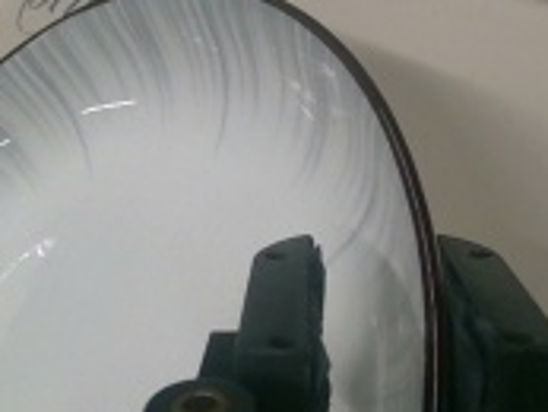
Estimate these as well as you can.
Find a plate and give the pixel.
[118, 283]
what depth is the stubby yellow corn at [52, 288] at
The camera can't see the stubby yellow corn from here.
